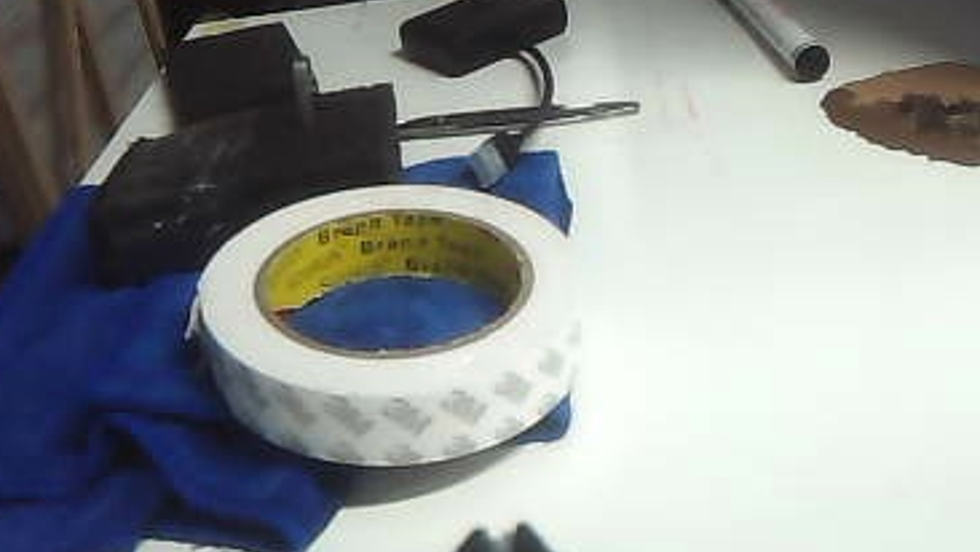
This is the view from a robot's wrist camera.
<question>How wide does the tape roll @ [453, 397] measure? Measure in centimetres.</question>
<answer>10.0 centimetres</answer>
